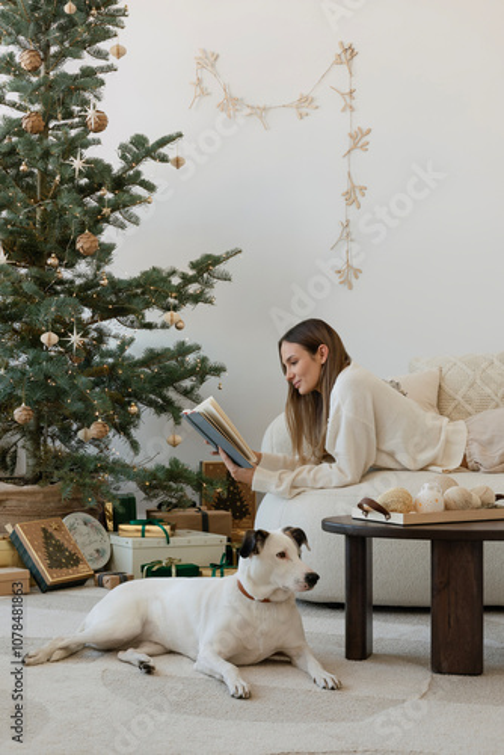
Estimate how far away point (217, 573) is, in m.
3.170
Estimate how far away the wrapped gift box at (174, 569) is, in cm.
307.8
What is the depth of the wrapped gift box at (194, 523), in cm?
375.4
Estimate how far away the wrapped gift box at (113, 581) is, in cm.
322.7
